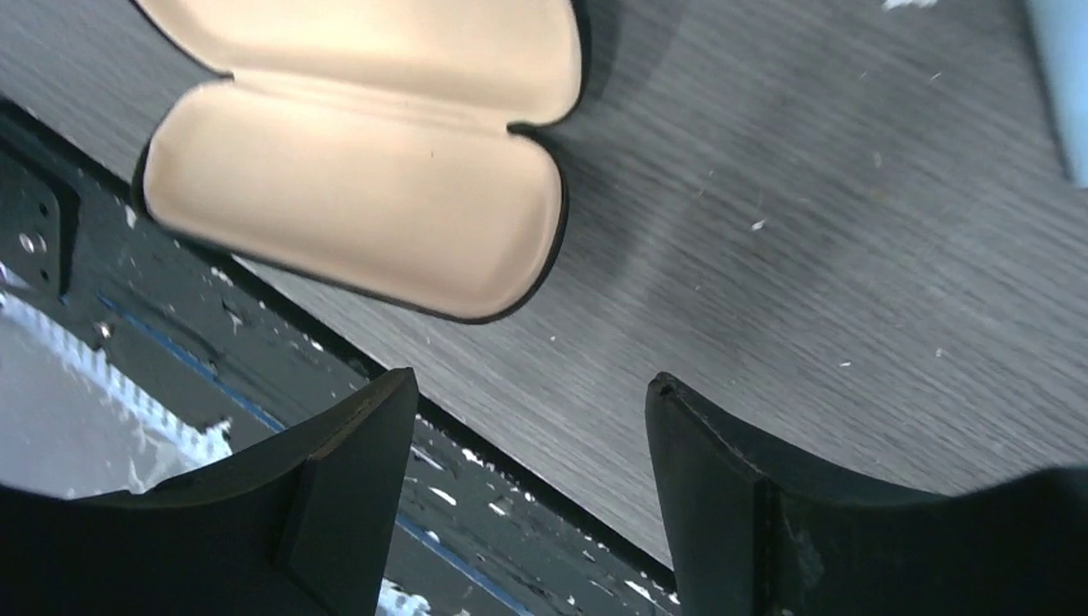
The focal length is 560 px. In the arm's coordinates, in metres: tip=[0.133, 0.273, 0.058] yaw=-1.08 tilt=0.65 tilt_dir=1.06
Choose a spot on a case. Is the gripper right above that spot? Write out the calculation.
Case: at (338, 161)
Spot straight below the gripper: (582, 323)
Offset right in the picture ≈ -0.078 m
Offset up in the picture ≈ 0.054 m
Picture right, in the arm's axes = (cos(yaw), sin(yaw)) = (cos(-1.08), sin(-1.08)) = (0.471, -0.882)
Picture up, in the arm's axes = (-sin(yaw), cos(yaw)) = (0.882, 0.471)
Move = offset right × picture right + offset up × picture up = -0.078 × (0.471, -0.882) + 0.054 × (0.882, 0.471) = (0.011, 0.094) m
New position = tip + move = (0.133, 0.273) + (0.011, 0.094) = (0.144, 0.367) m
Distance to move = √(0.011² + 0.094²) = 0.095 m
Lined up (within 0.02 m)? 0.095 ≥ 0.02, so no
